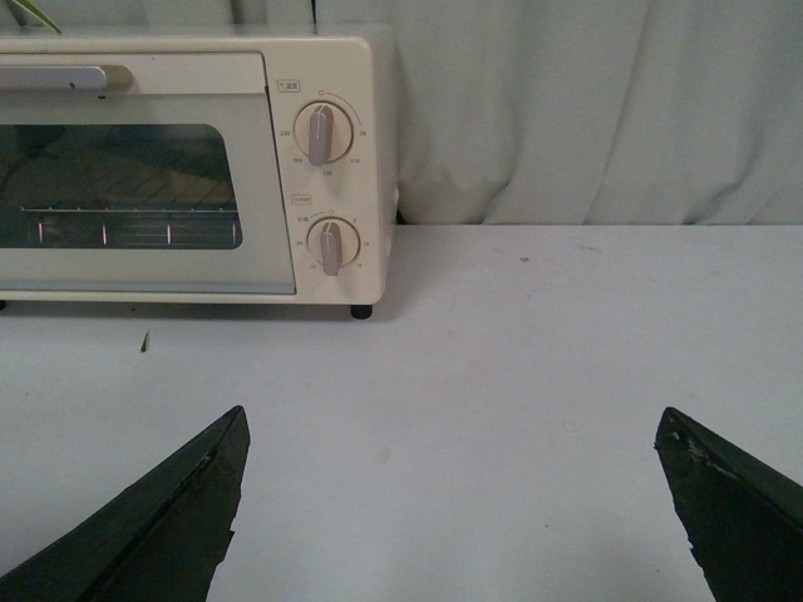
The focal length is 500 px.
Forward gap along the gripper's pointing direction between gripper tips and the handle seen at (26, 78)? About 221 mm along the axis.
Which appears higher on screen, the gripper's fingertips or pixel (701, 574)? The gripper's fingertips are higher in the image.
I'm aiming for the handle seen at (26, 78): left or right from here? Looks like left.
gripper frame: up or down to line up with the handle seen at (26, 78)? It's up in the gripper's frame.
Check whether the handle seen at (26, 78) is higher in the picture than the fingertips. Yes.
